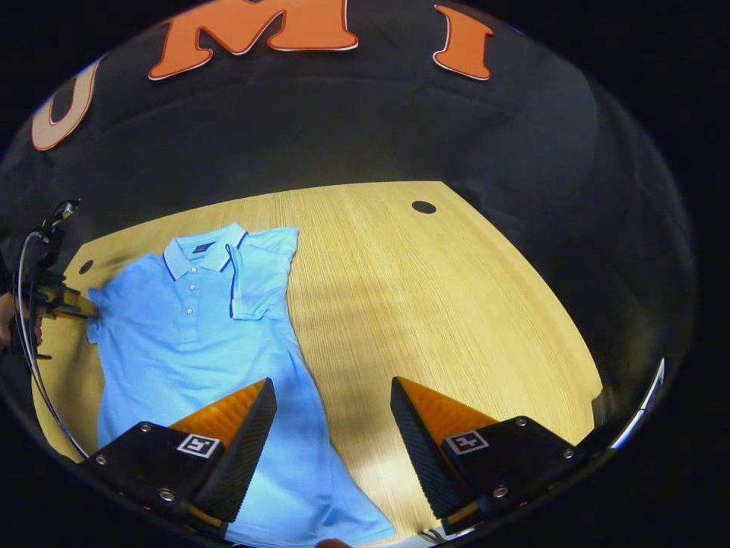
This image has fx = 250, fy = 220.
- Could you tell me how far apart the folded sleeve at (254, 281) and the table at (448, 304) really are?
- It comes to 26.1cm.
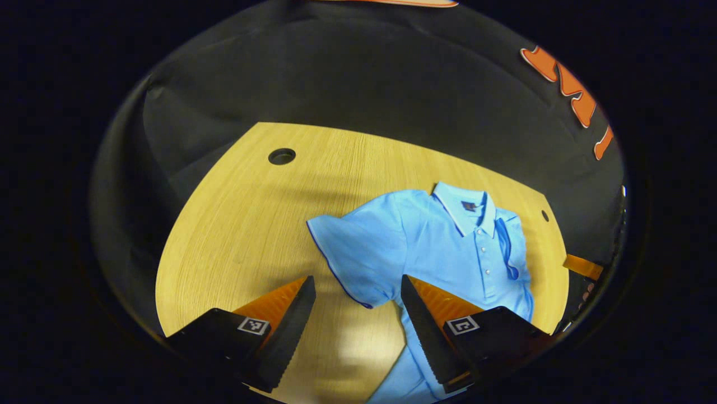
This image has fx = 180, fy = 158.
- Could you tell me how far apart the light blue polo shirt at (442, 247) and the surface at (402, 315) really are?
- It comes to 13.3cm.
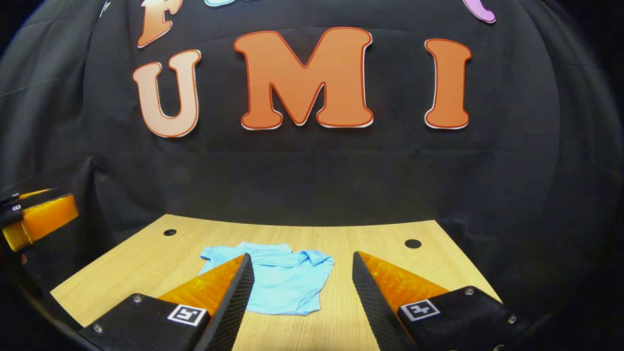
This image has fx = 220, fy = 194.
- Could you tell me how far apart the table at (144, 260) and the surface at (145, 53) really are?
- It comes to 77.0cm.
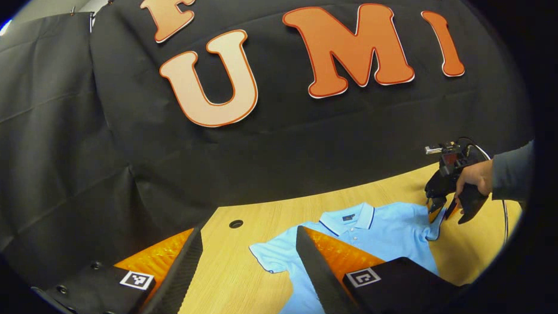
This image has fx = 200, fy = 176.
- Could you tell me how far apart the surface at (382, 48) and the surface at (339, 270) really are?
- It comes to 61.0cm.
